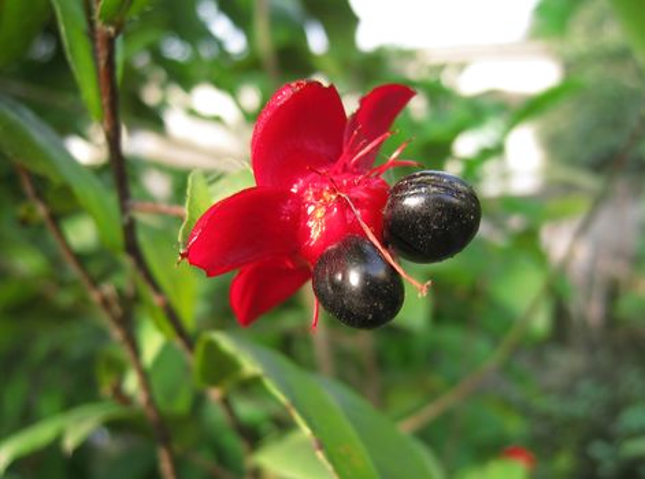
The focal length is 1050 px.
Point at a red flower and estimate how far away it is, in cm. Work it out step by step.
Pixel: (299, 193)
Edges: (230, 303), (381, 86)
Apparent size = √((381 − 230)² + (303 − 86)²) = 264 px
Physical size ≈ 2.4 cm
Distance = focal length × physical size / apparent size = 1050 × 2.4 / 264 = 9.5 cm
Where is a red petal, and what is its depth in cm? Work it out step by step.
Pixel: (244, 230)
Edges: (186, 256), (299, 207)
Apparent size = √((299 − 186)² + (256 − 207)²) = 123 px
Physical size ≈ 1.1 cm
Distance = focal length × physical size / apparent size = 1050 × 1.1 / 123 = 9.4 cm
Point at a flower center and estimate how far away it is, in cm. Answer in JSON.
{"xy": [337, 210], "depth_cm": 9.4}
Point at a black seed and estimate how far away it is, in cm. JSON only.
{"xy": [430, 216], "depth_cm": 8.5}
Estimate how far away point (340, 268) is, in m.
0.086
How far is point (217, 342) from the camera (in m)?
0.113
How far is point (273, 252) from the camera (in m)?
0.095
